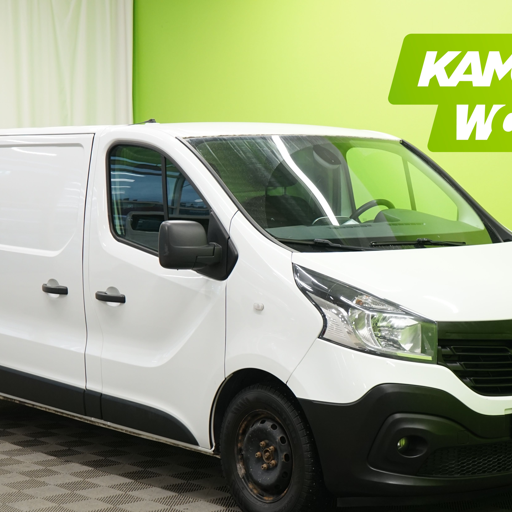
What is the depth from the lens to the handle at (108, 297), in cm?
672.1
